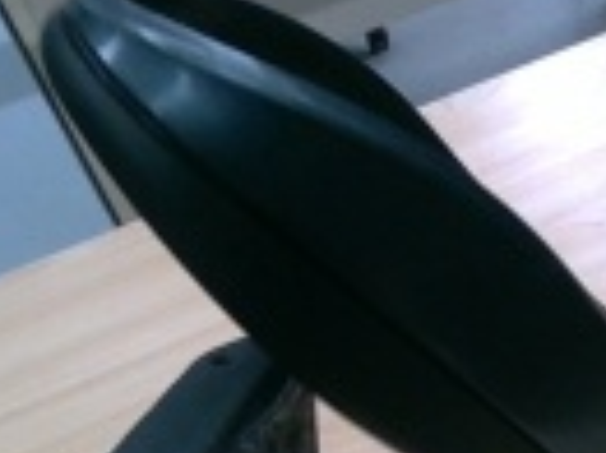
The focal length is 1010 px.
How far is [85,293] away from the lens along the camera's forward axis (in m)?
0.532

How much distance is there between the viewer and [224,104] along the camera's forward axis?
7.5 centimetres

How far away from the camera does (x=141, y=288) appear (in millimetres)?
517

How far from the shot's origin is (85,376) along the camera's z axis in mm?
466

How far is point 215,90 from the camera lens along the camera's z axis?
75 mm

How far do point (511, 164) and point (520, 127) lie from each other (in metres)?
0.041

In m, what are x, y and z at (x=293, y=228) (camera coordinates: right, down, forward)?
(0.000, 0.000, 0.077)

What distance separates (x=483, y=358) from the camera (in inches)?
3.19

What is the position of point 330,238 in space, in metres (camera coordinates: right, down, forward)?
(0.002, 0.001, 0.077)

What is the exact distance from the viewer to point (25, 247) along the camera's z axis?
152.1 cm

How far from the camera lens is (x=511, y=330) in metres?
0.080

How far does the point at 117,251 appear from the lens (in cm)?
56.1

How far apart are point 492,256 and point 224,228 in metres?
0.020

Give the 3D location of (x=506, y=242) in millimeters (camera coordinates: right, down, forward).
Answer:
(16, 1, 78)
